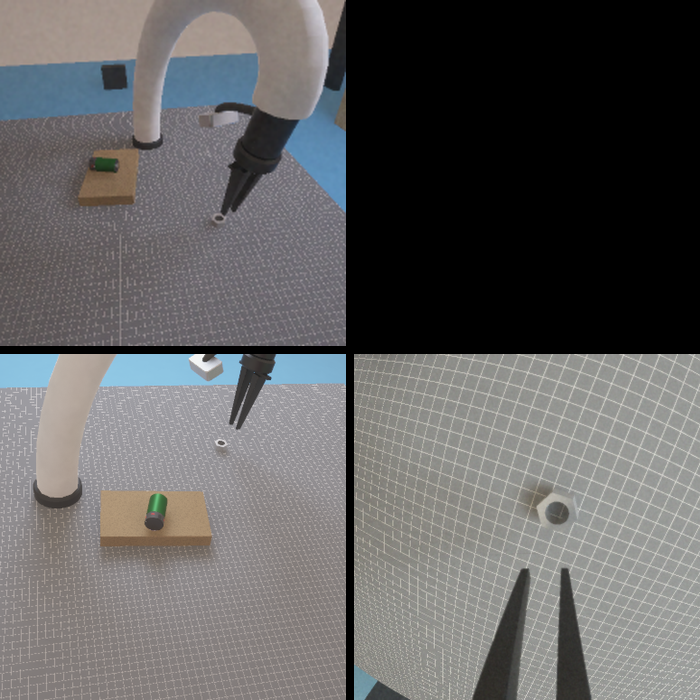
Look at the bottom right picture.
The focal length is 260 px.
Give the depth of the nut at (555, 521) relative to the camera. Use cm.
18.5 cm
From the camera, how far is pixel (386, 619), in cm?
29.5 cm
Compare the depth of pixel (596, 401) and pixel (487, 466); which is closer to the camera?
pixel (596, 401)
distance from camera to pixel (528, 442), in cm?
17.8 cm
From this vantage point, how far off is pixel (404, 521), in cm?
23.0 cm
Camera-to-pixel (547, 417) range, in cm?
16.9 cm
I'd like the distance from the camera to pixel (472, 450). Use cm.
19.0 cm
